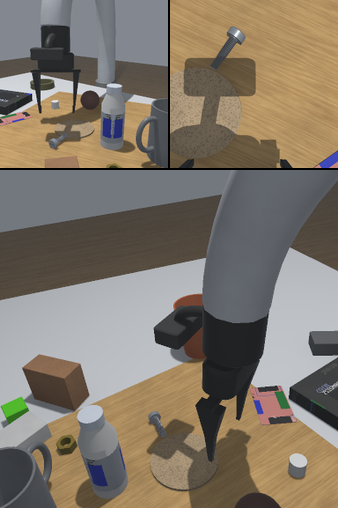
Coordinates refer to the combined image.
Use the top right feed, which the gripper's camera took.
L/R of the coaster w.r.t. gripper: Left.
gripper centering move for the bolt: 0 inches left, 4 inches up.
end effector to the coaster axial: 1 inch.
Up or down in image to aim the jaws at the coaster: Up.
